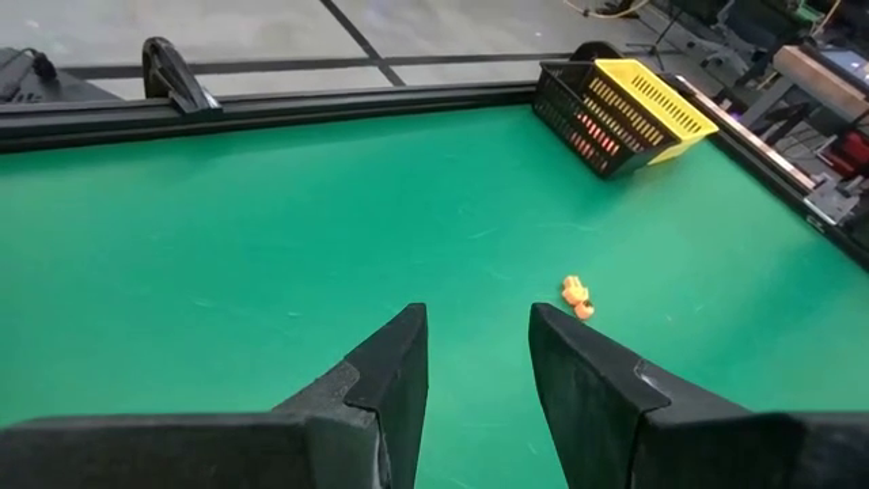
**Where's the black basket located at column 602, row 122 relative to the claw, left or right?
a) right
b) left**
a

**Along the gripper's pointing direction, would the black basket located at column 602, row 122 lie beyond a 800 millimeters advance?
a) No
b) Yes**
a

